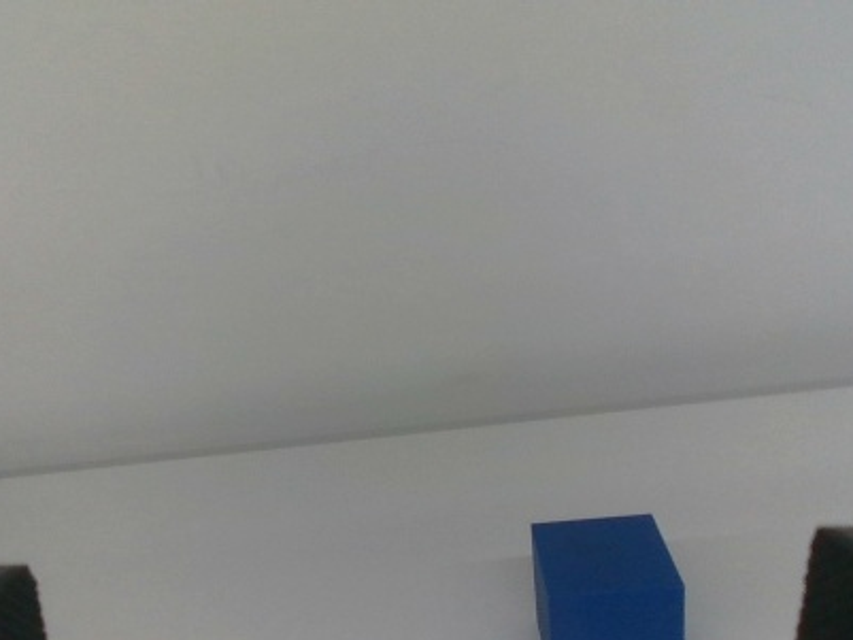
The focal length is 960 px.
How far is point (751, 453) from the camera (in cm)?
53.2
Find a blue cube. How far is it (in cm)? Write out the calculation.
Pixel: (609, 609)
Opposite edges: (538, 612), (683, 602)
Span in pixels = sqrt((683 - 538)^2 + (612 - 602)^2) = 145 px
Real span: about 5.3 cm
Depth = focal length * real span / span in pixels = 960 * 5.3 / 145 = 35.1 cm
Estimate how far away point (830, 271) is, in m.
0.612
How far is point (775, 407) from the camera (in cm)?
58.1
